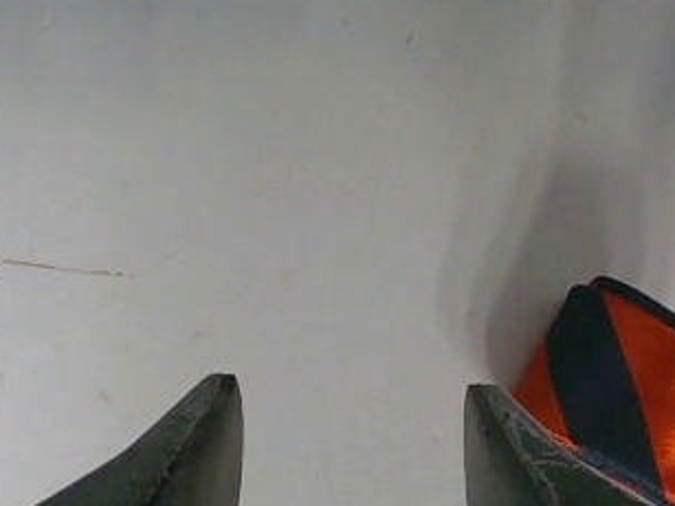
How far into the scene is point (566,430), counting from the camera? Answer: The camera is 229 millimetres from point (566,430).
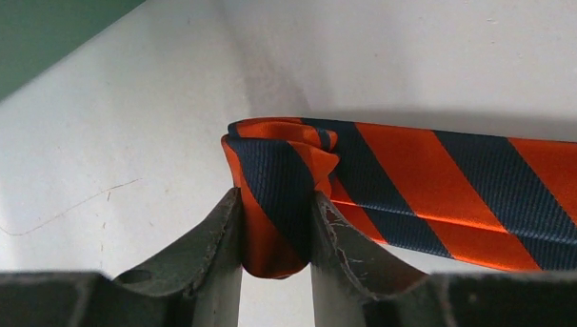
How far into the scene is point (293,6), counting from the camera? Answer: The camera is 177 millimetres from point (293,6).
